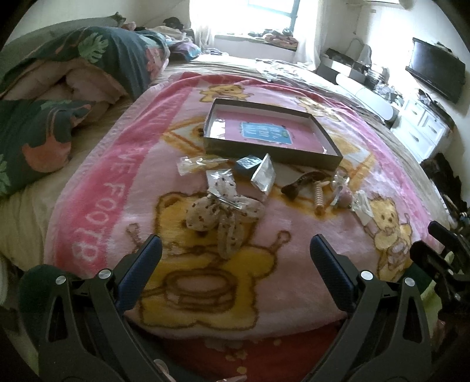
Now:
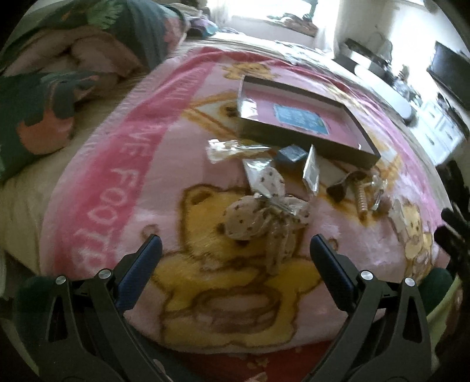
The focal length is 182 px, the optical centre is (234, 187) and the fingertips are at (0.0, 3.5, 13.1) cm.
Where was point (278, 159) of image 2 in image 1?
[236, 168]
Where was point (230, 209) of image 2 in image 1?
[190, 207]
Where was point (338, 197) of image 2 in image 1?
[292, 195]
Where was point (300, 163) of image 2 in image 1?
[253, 169]
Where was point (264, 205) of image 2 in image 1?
[214, 202]
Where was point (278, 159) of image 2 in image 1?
[235, 168]
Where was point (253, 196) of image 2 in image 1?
[206, 196]
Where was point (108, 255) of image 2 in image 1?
[101, 247]
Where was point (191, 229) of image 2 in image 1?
[163, 224]
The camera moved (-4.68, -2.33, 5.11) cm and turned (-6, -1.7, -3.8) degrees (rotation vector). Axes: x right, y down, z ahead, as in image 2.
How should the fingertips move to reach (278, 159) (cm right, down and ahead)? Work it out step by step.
Match in image 1: (236, 168)
Lens distortion: small
With the camera's turn undone = (236, 168) rotated by (6, 1.7, 3.8) degrees = (243, 149)
Parallax in x = 243 - 278 = -35 px
Pixels from centre = 243 - 234 = 9 px
Depth = (focal length × move right - pixels from centre × move ahead) / parallax = (182 × (-4.68) - 9 × 5.11) / (-35) = (-851.76 - 45.99) / (-35) = -897.75 / (-35) = 25.6 cm
Right of the camera ≈ 6.5 cm
Down from the camera ≈ -4.1 cm
Offset = (right, down, depth) - fingertips = (6.5, -4.1, 25.6) - (0.0, 3.5, 13.1) = (6.5, -7.6, 12.5) cm
Between the fingers? no
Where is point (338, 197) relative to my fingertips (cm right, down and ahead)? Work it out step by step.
Match in image 1: (292, 195)
Lens distortion: too large to triangulate
Estimated depth ≈ 22.9 cm
Right of the camera ≈ 15.0 cm
Down from the camera ≈ 1.5 cm
Offset = (right, down, depth) - fingertips = (15.0, 1.5, 22.9) - (0.0, 3.5, 13.1) = (15.0, -2.0, 9.8) cm
Between the fingers? no
